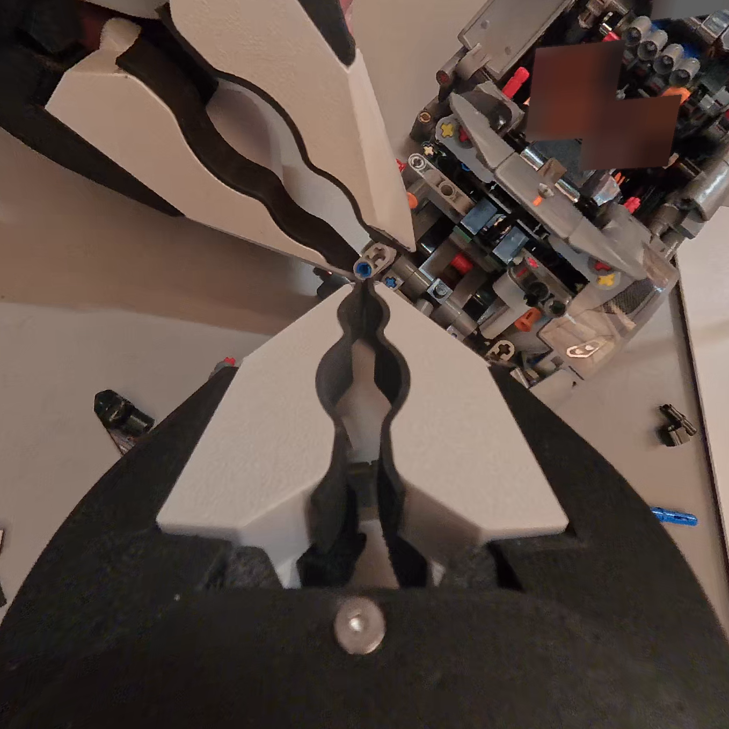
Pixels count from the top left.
Need depth of the spot at pixel (356, 628) from the camera.
a. 2.2 inches
b. 3.3 inches
a.
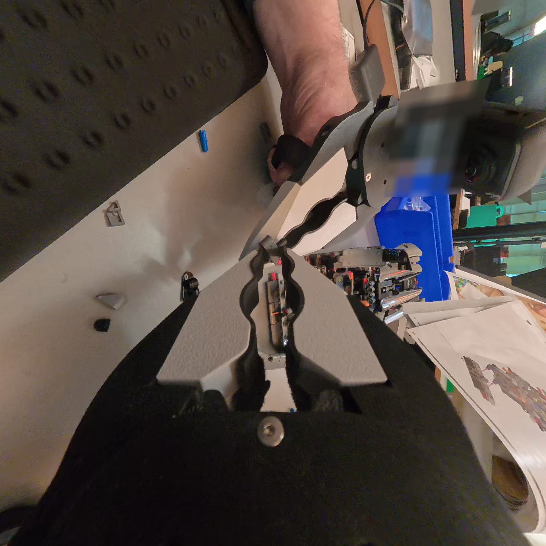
Need depth of the grey connector located at (268, 243) from the camera.
a. 6.0 inches
b. 12.1 inches
c. 3.0 inches
d. 24.4 inches
a.
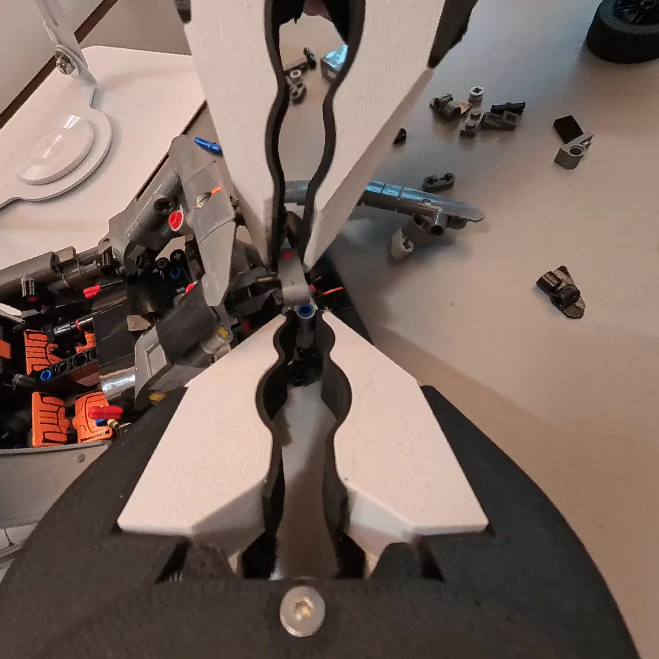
Need depth of the desk located at (533, 390) from the camera.
a. 6.0 inches
b. 3.8 inches
a.
